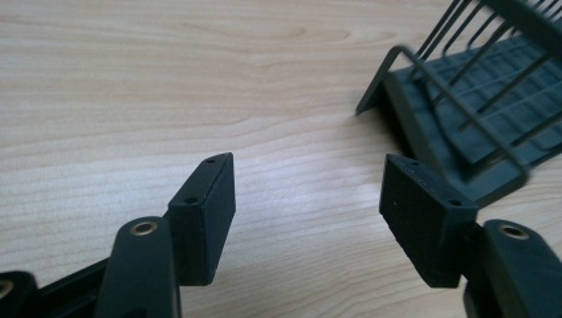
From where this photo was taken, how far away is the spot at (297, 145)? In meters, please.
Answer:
The distance between the lens and the spot at (297, 145) is 0.183 meters.
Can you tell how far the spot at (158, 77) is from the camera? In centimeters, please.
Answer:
Along the camera's viewing axis, the spot at (158, 77) is 18.7 centimeters out.
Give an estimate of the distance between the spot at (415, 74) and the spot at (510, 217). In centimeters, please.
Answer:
From the spot at (415, 74) to the spot at (510, 217) it is 11.2 centimeters.
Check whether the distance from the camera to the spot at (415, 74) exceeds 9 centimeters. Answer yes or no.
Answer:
yes
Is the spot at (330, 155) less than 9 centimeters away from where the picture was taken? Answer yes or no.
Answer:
no
